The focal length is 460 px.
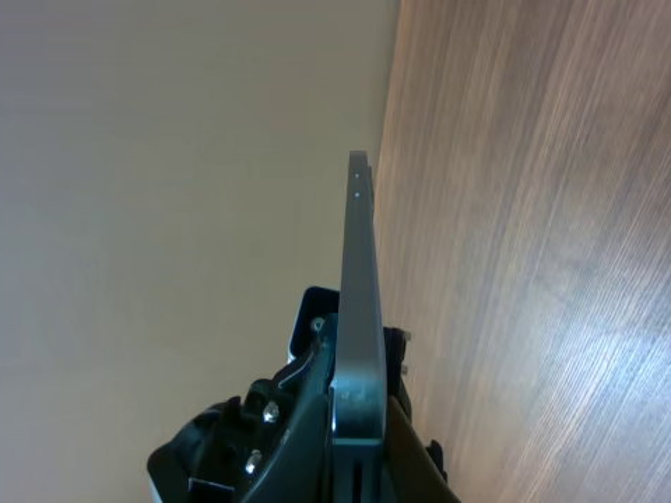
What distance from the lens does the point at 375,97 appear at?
598 millimetres

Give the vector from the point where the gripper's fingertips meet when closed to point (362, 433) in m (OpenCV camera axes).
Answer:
(0.000, -0.006, -0.024)

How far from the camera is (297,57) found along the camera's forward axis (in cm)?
52.1

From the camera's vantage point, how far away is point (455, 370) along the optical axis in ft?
1.941

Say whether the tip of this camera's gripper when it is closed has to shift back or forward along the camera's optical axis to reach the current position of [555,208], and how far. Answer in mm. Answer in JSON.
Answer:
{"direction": "forward", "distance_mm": 316}

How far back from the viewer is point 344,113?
588 mm

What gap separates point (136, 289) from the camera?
1.848ft

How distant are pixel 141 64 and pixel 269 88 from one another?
0.444ft

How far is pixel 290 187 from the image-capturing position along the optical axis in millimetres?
601

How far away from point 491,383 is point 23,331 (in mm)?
540

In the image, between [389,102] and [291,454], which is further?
[389,102]

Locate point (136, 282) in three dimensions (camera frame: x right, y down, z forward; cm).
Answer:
(-24.0, 3.8, 55.9)

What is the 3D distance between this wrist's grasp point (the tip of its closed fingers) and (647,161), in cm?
34.8

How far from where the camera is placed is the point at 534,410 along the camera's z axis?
0.481 metres

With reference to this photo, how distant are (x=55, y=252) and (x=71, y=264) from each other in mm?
23

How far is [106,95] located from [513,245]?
433mm

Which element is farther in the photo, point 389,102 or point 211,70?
point 389,102

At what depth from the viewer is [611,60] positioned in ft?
1.120

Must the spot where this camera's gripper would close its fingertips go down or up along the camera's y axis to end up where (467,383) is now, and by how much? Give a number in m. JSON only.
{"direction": "down", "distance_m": 0.135}

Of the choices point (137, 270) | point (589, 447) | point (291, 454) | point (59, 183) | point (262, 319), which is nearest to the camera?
point (291, 454)

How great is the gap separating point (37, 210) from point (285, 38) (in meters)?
0.316

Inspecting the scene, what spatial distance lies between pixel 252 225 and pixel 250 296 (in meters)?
0.115

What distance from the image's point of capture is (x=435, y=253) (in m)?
0.580

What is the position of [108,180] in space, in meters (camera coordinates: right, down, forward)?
(-0.239, -0.075, 0.488)

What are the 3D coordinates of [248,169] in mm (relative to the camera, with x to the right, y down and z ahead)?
(-106, -100, 559)

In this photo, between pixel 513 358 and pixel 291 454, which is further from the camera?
pixel 513 358

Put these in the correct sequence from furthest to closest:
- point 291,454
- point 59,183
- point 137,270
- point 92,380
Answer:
point 92,380 > point 137,270 > point 59,183 > point 291,454
